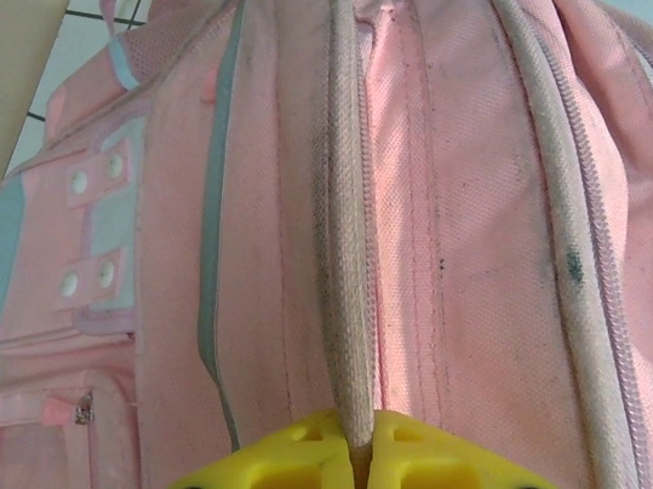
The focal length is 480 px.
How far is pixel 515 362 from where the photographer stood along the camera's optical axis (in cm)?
10.2

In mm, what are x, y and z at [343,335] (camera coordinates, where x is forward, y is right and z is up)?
(85, 3, -16)

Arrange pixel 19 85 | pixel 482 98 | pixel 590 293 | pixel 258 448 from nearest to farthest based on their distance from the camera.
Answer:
pixel 258 448 → pixel 590 293 → pixel 482 98 → pixel 19 85

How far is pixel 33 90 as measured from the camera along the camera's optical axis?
45.9cm

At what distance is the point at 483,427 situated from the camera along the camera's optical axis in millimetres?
103

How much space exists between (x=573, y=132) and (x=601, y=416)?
6.2 cm

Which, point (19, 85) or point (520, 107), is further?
point (19, 85)

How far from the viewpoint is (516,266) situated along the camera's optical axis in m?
0.106

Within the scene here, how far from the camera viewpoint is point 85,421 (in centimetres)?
24.2

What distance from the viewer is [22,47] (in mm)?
443

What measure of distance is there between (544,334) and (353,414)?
4.8 cm

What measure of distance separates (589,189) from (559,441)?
0.178 ft

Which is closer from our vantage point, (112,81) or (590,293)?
(590,293)

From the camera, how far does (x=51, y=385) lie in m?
0.258

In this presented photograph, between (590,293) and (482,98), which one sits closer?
(590,293)

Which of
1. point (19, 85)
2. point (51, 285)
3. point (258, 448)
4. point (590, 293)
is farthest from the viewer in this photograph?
point (19, 85)

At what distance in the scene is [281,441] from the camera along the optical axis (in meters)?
0.076

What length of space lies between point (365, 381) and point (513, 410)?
0.040m

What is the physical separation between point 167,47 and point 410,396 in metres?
0.245

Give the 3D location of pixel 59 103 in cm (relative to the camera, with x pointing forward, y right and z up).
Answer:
(32.9, -17.8, 9.4)

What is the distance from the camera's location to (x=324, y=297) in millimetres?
91

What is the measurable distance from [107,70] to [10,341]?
173 mm

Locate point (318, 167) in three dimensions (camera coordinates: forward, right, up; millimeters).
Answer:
(95, -2, 15)
